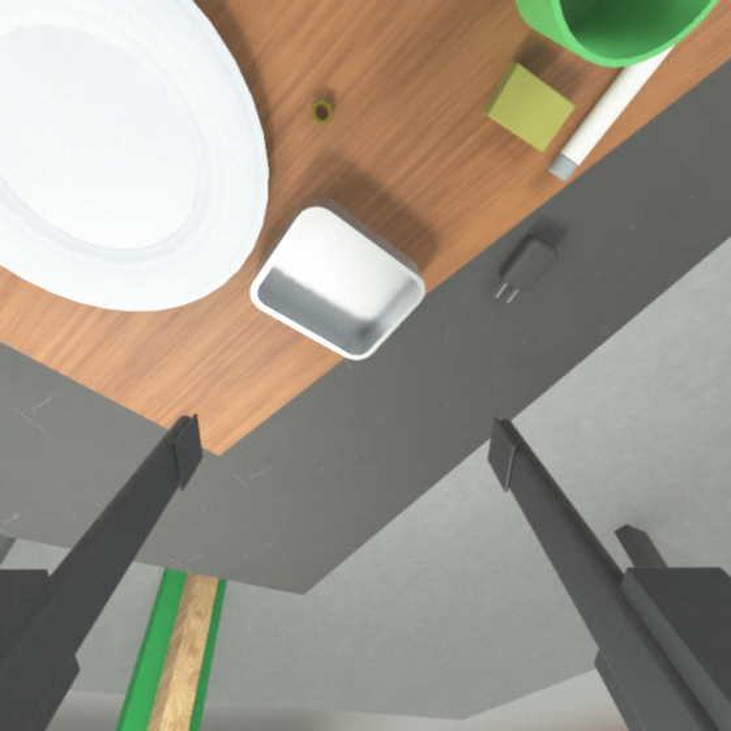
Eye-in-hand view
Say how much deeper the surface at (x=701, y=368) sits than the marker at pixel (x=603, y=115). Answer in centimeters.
126.0 centimeters.
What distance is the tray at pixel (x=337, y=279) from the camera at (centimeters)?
34.4 centimeters.
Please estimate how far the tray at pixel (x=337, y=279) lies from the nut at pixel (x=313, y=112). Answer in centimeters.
12.1 centimeters.
